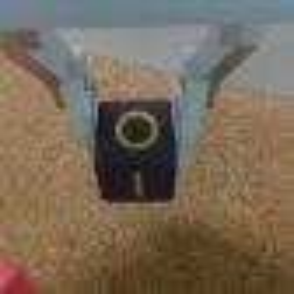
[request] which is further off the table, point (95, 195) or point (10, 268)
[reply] Point (10, 268).
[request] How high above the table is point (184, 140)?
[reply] 9.2 cm.
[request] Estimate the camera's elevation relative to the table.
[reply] 21.2 cm.
